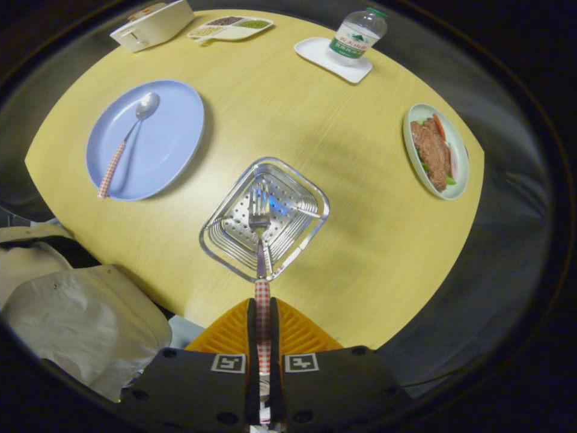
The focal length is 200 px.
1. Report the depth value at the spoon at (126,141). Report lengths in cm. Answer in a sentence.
The camera is separated from the spoon at (126,141) by 20.6 cm.
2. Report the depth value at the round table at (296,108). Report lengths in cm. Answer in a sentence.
The camera is separated from the round table at (296,108) by 24.7 cm.
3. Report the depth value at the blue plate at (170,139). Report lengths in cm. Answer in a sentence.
The camera is separated from the blue plate at (170,139) by 22.1 cm.
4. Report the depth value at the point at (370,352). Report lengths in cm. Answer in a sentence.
The camera is separated from the point at (370,352) by 6.4 cm.
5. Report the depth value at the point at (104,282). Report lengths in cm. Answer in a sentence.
The camera is separated from the point at (104,282) by 18.0 cm.
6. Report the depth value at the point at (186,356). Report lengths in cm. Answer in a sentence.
The camera is separated from the point at (186,356) by 5.5 cm.
